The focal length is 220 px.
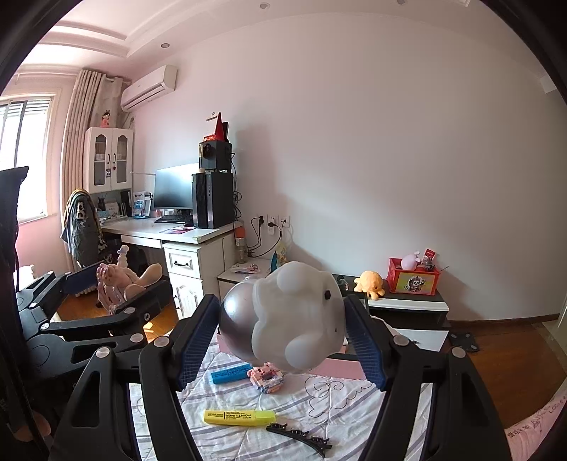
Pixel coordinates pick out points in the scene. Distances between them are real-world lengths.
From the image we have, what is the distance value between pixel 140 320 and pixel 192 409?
0.244m

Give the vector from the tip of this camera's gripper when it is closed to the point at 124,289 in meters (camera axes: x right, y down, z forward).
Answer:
(-0.118, -0.002, 0.004)

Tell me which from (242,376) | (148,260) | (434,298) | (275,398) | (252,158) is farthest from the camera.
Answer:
(148,260)

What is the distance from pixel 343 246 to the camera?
142.2 centimetres

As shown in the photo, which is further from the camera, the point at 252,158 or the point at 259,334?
the point at 252,158

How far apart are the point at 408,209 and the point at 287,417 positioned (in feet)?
4.505

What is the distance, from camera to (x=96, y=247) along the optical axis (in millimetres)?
1206

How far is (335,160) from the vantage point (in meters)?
1.314

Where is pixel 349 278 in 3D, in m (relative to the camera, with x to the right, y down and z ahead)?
(0.455, 0.229, 1.363)

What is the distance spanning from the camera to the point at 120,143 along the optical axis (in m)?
1.705

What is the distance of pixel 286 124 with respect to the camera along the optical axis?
1.348 m

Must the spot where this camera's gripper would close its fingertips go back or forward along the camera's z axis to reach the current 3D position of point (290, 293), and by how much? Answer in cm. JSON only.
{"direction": "back", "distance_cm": 4.0}

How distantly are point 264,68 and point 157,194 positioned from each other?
1360mm

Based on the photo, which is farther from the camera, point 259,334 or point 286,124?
point 286,124

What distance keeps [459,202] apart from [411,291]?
2.310 feet

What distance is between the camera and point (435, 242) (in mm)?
1208

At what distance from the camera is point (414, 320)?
3.400 ft

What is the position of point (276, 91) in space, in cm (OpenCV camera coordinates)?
(-1.7, -109.4, 130.8)

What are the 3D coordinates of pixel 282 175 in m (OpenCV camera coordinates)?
(0.023, -0.458, 1.443)

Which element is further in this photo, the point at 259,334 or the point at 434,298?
the point at 434,298

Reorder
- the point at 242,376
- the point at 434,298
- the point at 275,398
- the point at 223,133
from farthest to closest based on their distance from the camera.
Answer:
the point at 223,133 > the point at 434,298 > the point at 242,376 > the point at 275,398

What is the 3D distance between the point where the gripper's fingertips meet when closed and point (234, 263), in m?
1.435

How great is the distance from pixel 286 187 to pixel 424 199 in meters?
0.940

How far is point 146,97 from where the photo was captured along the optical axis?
1561mm

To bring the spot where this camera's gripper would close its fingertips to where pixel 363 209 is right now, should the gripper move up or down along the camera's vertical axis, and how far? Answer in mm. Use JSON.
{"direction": "up", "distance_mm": 251}

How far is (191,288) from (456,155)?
1.959 meters

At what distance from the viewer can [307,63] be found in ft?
3.881
